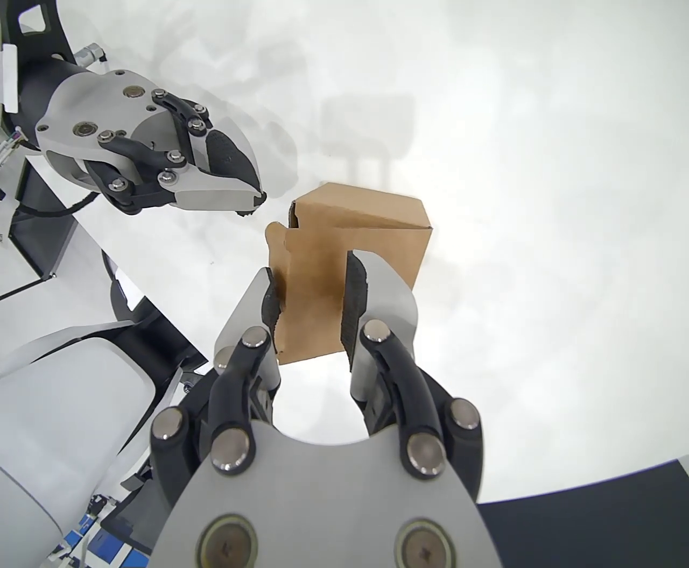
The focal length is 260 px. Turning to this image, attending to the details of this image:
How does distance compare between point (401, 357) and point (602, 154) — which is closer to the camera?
point (401, 357)

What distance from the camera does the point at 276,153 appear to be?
22.6cm

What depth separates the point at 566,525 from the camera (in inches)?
11.68

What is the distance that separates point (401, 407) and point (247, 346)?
50 mm

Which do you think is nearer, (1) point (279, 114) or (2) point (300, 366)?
(1) point (279, 114)

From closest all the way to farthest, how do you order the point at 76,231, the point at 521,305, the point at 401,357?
the point at 401,357, the point at 521,305, the point at 76,231

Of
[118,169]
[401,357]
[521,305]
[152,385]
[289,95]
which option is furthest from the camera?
[152,385]

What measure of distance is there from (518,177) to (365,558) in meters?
0.23

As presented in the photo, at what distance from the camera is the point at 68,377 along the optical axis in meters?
0.33

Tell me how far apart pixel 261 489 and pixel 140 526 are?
167.5cm

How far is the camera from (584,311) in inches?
8.32

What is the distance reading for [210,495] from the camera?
53mm

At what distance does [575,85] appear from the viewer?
0.15 m

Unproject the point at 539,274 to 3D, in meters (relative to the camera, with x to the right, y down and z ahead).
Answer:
(0.176, 0.000, 0.210)

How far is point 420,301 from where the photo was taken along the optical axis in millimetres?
250

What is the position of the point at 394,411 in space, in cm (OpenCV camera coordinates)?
(1.6, 3.6, 6.7)

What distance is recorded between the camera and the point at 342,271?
4.64 inches

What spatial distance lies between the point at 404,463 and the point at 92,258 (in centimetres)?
181.5

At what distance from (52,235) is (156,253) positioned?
1550mm

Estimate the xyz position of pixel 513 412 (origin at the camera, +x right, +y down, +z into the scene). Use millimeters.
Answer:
(203, 153, 274)

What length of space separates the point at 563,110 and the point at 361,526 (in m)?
0.25

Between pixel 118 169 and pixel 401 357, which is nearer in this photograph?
pixel 401 357

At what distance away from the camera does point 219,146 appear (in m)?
0.15
